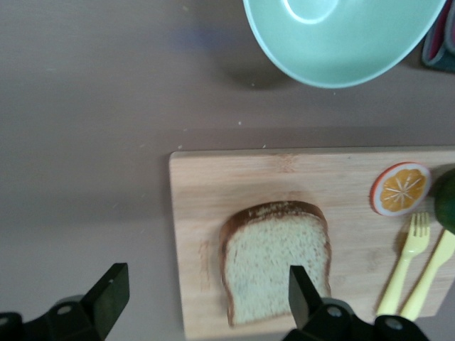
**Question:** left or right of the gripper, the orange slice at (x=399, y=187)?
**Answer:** Right

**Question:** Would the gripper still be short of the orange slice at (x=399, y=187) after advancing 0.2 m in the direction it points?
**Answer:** No

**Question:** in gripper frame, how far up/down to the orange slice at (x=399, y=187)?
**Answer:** Up by 0.034 m

